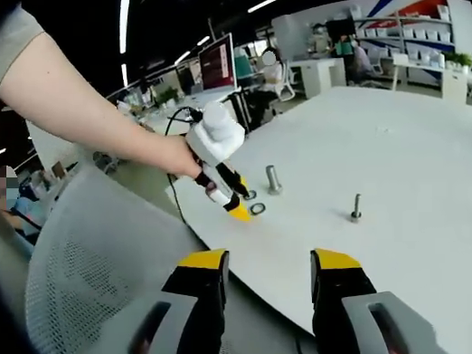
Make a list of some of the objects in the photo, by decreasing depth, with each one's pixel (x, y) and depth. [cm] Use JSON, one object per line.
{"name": "green potted plant", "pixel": [169, 96], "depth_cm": 297.4}
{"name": "white office chair", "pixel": [287, 81], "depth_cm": 271.0}
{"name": "computer monitor", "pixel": [216, 61], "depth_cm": 76.4}
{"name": "metal bolt", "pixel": [275, 187], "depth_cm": 41.5}
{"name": "metal ring", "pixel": [258, 208], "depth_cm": 39.8}

